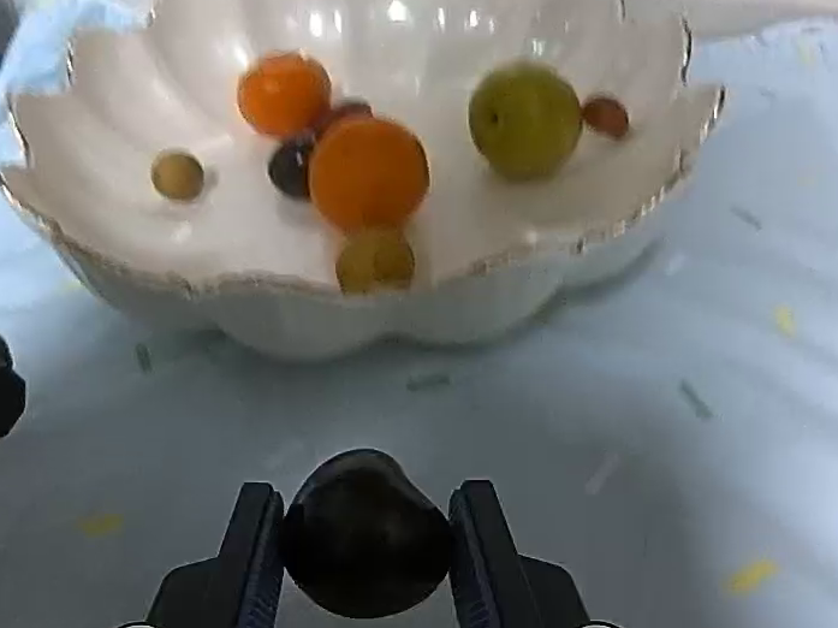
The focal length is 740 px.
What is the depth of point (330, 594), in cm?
11.3
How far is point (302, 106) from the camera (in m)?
0.340
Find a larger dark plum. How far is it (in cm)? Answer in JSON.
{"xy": [364, 549], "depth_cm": 11.0}
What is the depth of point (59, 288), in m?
0.292
